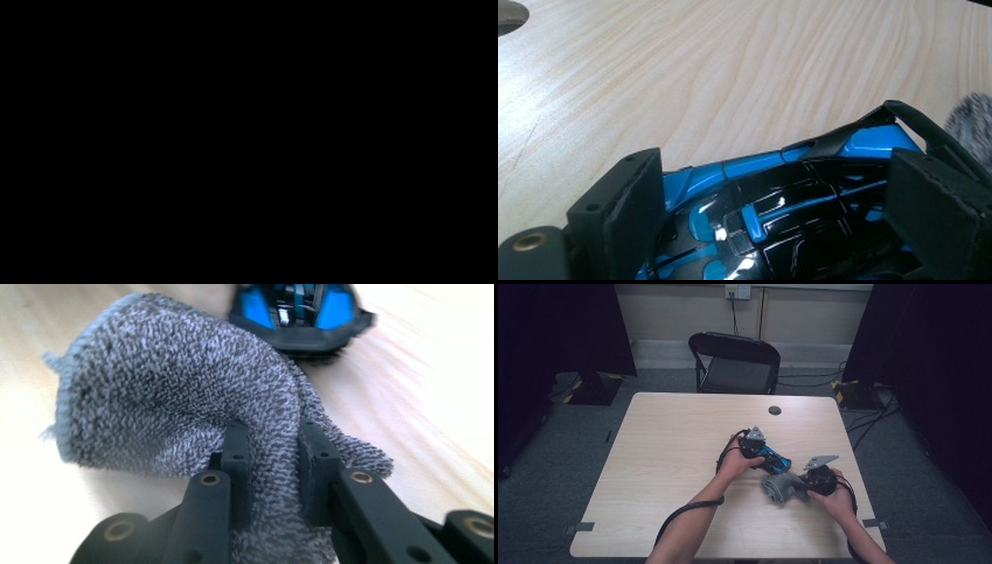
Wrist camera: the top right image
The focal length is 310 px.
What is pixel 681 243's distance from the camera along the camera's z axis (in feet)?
0.300

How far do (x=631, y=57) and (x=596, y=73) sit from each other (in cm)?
2.3

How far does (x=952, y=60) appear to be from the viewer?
0.728 feet

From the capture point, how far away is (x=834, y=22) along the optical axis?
24.0cm

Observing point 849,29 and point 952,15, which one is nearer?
point 849,29

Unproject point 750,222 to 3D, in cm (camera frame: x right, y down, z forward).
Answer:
(0.2, 2.6, 9.7)

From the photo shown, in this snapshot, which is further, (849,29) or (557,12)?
(849,29)

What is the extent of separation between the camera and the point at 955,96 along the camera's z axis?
0.643ft

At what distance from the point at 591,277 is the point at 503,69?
0.536 feet

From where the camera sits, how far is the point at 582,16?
21.1 cm

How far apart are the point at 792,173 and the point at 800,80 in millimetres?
96

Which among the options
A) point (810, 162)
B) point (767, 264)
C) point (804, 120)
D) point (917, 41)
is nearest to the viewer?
point (767, 264)

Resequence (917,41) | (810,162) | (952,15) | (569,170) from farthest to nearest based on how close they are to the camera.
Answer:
(952,15) > (917,41) > (569,170) > (810,162)

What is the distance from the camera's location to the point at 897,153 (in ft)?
0.277

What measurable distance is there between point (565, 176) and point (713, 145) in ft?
0.217

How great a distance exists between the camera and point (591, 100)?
0.534 feet

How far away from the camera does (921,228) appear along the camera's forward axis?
74mm

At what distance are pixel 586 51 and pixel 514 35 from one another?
4.8cm

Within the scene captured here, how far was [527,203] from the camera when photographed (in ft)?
0.405

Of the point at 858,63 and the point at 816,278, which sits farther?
the point at 858,63

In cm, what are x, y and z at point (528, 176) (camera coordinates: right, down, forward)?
(-9.3, 1.6, 13.1)

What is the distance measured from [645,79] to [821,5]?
0.526 ft

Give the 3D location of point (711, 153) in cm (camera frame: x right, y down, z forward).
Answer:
(-1.6, 0.7, 14.9)
